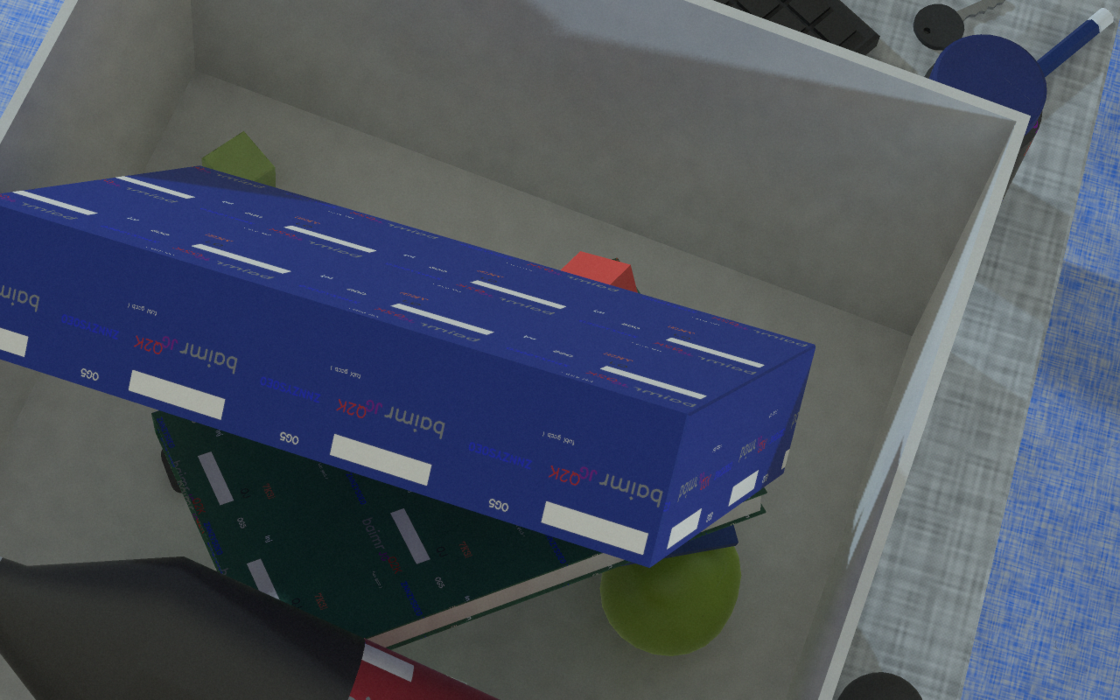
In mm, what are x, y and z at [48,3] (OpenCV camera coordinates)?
(-420, -285, 2195)

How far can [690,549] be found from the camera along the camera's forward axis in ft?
3.955

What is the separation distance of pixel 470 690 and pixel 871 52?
512 millimetres

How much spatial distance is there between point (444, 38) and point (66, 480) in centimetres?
27.7

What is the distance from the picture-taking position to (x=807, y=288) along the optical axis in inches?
52.70

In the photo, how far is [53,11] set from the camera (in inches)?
86.29

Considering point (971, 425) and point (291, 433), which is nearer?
point (291, 433)

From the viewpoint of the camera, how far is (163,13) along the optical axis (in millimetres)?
1271

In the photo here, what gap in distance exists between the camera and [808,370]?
1.102 meters

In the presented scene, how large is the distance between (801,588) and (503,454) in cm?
36.6

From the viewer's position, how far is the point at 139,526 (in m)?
1.264

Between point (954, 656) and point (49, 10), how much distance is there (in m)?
1.178

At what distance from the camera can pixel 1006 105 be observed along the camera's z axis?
1.272 m

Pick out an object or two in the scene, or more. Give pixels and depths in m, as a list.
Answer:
- key [946,23]: 1.423 m

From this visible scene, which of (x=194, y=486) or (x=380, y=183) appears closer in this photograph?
(x=194, y=486)

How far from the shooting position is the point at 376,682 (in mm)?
1018

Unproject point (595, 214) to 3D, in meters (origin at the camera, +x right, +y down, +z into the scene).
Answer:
(0.018, -0.068, 1.351)

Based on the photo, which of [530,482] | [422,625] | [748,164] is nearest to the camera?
[530,482]
